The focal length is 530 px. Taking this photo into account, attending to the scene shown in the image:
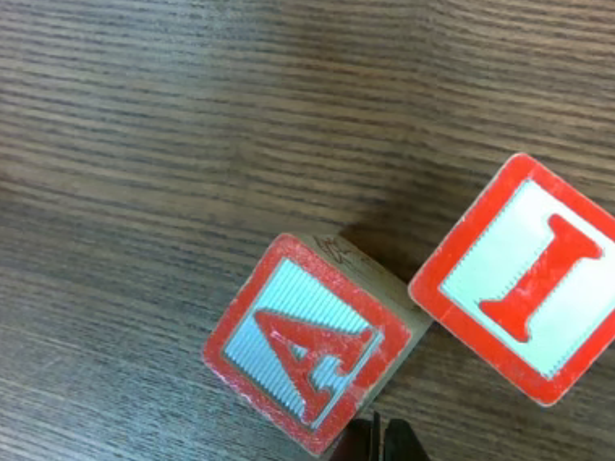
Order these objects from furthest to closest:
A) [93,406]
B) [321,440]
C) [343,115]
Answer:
[93,406], [343,115], [321,440]

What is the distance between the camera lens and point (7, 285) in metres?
0.157

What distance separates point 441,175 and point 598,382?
0.055m

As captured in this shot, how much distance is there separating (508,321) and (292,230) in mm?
60

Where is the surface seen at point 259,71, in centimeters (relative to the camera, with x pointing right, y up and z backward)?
(-1.1, 3.8, -13.0)

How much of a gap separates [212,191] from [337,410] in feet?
0.219

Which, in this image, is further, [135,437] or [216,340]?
[135,437]

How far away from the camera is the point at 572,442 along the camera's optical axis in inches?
3.97

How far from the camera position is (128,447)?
5.56 inches

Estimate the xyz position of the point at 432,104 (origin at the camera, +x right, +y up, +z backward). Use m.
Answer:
(0.028, 0.028, -0.114)

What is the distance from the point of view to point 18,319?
15.5 cm

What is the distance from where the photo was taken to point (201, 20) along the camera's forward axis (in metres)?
0.137

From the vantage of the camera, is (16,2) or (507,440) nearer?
(507,440)

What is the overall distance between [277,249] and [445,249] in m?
0.029

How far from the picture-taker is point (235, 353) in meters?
0.096

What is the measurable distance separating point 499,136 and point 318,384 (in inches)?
2.51

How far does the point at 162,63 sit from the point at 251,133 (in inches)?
1.23

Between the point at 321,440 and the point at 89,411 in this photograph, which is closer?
the point at 321,440

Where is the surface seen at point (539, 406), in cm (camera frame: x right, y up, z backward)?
(4.9, -3.7, -10.4)

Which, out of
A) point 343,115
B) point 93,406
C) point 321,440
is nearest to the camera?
point 321,440

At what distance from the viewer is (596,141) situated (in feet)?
0.332

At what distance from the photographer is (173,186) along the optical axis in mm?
138

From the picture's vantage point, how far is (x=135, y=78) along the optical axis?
143 millimetres
